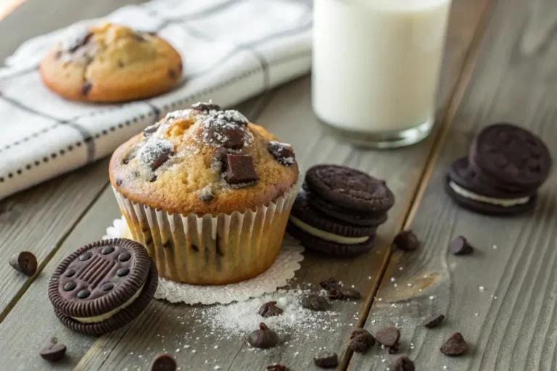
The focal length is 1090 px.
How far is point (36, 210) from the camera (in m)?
0.53
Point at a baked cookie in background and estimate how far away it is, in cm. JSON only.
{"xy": [112, 65], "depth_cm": 58.2}
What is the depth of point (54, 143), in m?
0.55
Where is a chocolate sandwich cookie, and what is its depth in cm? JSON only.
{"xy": [102, 286], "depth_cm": 43.6}
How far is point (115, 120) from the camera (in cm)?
56.6
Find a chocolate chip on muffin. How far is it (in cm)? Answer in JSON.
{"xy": [156, 153], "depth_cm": 46.1}
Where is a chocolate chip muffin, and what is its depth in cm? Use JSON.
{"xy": [207, 193], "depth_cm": 45.2}
